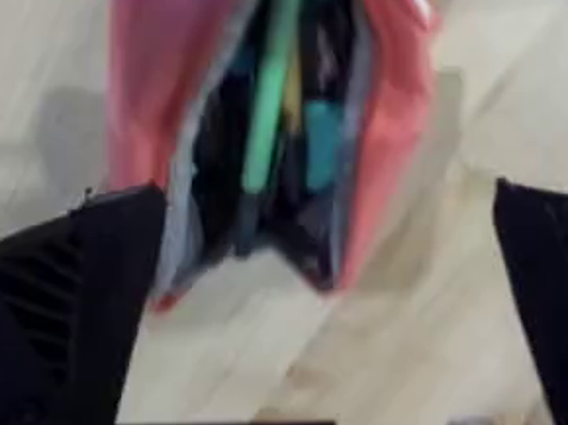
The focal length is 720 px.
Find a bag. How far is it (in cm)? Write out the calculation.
Position in the image: (271, 65)
Edges: (110, 62), (427, 62)
Size in the image = 427 - 110 = 317 px
Actual size: about 11.4 cm
Depth = focal length * actual size / size in the image = 720 * 11.4 / 317 = 25.9 cm
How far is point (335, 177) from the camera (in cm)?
26.0
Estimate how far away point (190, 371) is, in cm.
38.6
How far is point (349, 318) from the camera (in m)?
0.386
